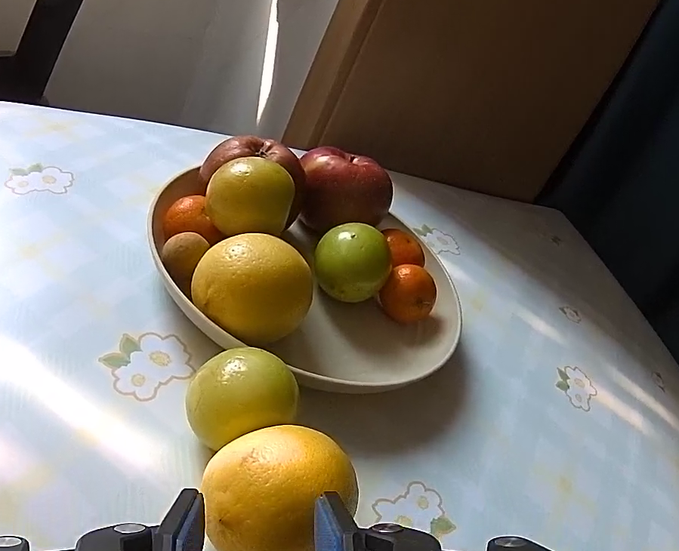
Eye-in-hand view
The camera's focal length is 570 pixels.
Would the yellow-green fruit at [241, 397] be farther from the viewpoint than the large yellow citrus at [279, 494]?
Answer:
yes
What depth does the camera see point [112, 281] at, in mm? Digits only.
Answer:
286
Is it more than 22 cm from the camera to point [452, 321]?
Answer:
yes
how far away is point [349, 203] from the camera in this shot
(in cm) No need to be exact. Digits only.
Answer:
36
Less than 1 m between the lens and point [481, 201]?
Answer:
yes
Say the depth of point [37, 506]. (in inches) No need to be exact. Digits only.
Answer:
7
